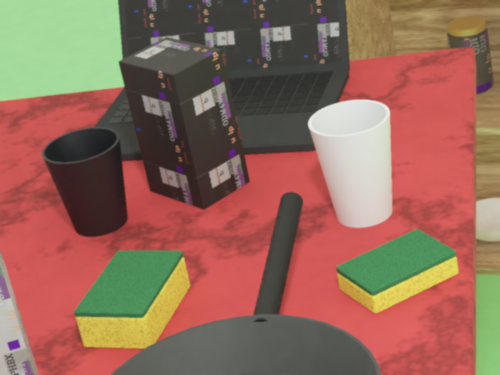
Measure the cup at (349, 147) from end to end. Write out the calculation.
Actual span ≈ 12.7 cm
Edges: (348, 101), (353, 227)
Span in pixels = √((353 - 348)² + (227 - 101)²) = 126 px
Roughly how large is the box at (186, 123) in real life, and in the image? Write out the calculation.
Actual span ≈ 18.9 cm
Edges: (166, 38), (207, 207)
Span in pixels = √((207 - 166)² + (207 - 38)²) = 174 px
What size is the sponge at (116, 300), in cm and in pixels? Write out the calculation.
Actual span ≈ 9.6 cm
Edges: (81, 300), (180, 300)
Span in pixels = 180 - 81 = 99 px
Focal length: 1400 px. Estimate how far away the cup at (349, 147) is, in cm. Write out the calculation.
Depth = focal length × actual span / span in pixels = 1400 × 12.7 / 126 = 141.1 cm
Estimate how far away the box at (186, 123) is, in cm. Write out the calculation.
Depth = focal length × actual span / span in pixels = 1400 × 18.9 / 174 = 152.1 cm
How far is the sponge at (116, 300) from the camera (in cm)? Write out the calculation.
Depth = focal length × actual span / span in pixels = 1400 × 9.6 / 99 = 135.8 cm
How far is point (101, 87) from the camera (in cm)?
412.8
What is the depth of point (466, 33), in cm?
274.9
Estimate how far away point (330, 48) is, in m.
1.733
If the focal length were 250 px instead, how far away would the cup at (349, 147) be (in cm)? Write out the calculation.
Depth = focal length × actual span / span in pixels = 250 × 12.7 / 126 = 25.2 cm
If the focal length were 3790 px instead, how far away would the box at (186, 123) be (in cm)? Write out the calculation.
Depth = focal length × actual span / span in pixels = 3790 × 18.9 / 174 = 411.7 cm
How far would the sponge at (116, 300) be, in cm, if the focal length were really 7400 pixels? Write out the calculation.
Depth = focal length × actual span / span in pixels = 7400 × 9.6 / 99 = 717.6 cm
